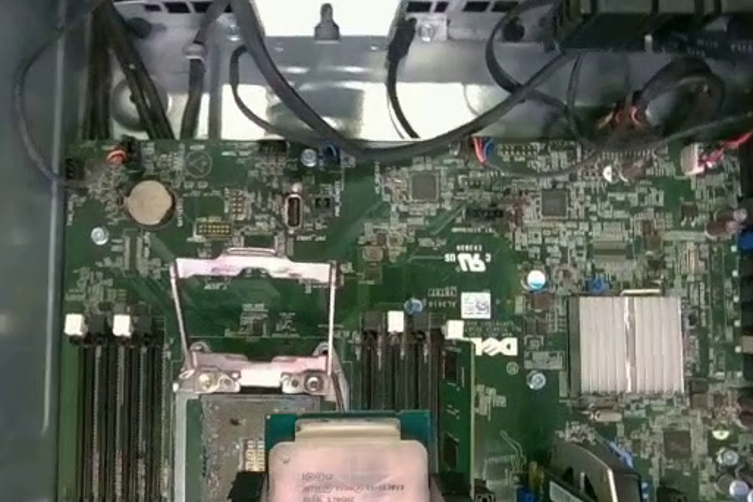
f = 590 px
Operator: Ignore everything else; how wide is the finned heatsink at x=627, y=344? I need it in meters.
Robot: 0.047 meters
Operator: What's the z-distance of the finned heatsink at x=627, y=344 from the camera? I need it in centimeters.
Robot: 24.5 centimeters
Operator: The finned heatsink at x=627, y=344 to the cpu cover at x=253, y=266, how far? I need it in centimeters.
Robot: 16.2 centimeters
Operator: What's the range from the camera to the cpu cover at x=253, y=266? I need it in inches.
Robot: 8.4 inches
